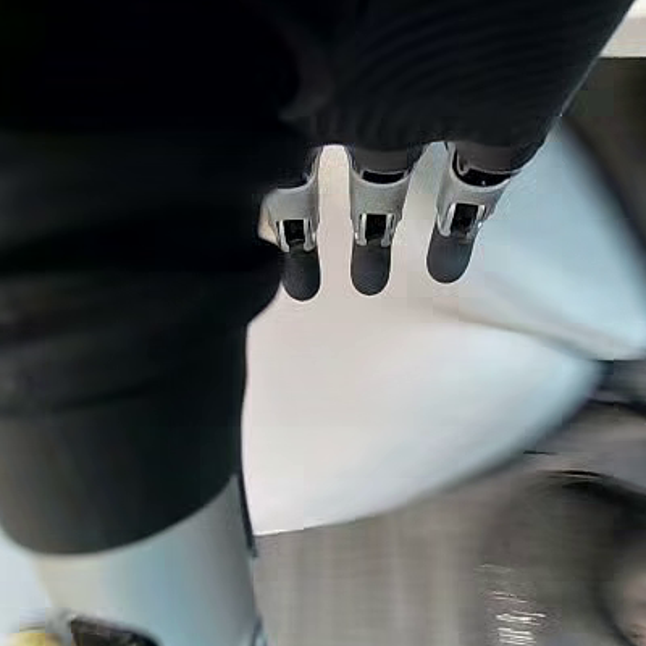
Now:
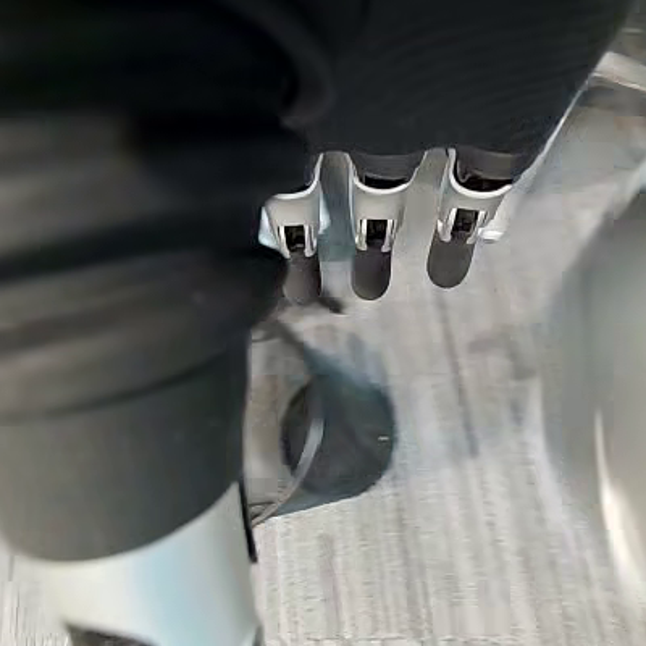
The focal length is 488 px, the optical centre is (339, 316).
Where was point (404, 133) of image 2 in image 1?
on the gripper
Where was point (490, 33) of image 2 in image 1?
on the gripper
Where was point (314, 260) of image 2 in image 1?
on the gripper
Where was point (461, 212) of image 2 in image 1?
on the gripper
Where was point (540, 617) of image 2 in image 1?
out of view
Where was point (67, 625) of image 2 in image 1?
on the gripper
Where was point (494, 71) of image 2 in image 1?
on the gripper
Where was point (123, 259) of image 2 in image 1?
on the gripper
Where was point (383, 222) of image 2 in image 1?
on the gripper
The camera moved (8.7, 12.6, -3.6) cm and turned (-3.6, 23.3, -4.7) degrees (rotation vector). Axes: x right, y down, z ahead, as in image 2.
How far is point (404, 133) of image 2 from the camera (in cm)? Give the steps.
Match in image 1: it moves with the camera, so can't triangulate
Estimated depth ≈ 7.3 cm
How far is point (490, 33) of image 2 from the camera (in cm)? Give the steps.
Match in image 1: it moves with the camera, so can't triangulate
Estimated depth ≈ 5.7 cm
